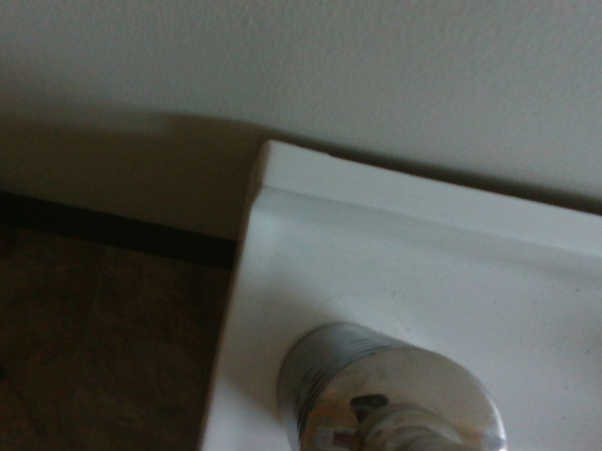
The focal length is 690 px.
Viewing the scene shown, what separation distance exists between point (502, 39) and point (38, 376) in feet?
3.290

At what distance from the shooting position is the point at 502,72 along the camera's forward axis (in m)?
0.224

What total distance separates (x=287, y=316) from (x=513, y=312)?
106 millimetres

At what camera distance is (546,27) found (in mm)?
199

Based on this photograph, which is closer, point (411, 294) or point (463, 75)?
point (463, 75)

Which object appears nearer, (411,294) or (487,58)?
(487,58)

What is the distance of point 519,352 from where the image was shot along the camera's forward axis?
33.0 cm

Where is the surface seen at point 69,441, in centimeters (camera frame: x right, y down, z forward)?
(-35.2, 32.8, 105.7)

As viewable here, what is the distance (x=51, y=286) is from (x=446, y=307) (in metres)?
0.859

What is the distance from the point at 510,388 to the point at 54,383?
2.888 ft

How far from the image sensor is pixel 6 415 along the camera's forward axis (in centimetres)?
104.8

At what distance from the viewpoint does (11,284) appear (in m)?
1.048

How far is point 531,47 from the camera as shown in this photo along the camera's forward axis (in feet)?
0.685

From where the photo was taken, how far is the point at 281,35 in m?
0.224

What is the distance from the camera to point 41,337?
1053 millimetres

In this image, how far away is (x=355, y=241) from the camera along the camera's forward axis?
31.3cm

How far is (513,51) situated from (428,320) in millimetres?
146

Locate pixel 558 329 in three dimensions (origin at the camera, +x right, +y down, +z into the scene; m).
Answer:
(0.120, 0.049, 0.331)

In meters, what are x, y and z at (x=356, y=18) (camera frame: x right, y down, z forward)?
(0.017, -0.062, 0.208)

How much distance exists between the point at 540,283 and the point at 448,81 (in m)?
0.134

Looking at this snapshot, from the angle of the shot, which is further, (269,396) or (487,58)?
(269,396)
